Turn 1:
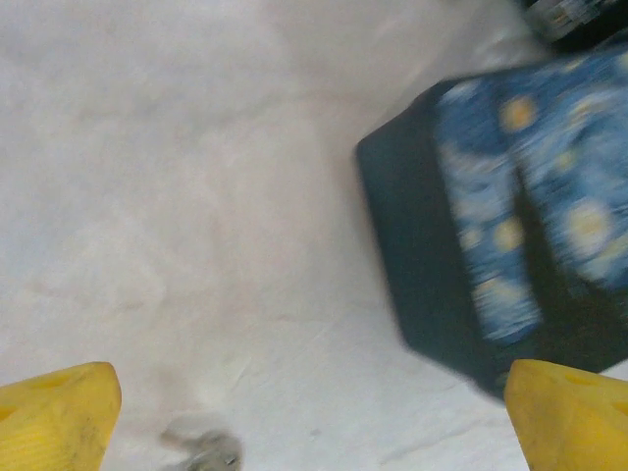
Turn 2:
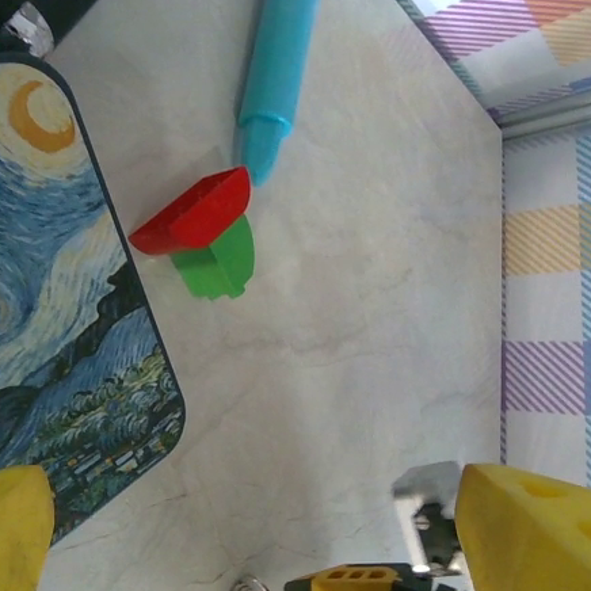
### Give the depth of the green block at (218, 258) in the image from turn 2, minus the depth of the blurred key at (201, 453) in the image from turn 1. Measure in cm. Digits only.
7.2

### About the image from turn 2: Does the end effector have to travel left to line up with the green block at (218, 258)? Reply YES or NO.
YES

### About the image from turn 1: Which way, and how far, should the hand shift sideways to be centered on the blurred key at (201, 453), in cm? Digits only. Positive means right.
-5.2

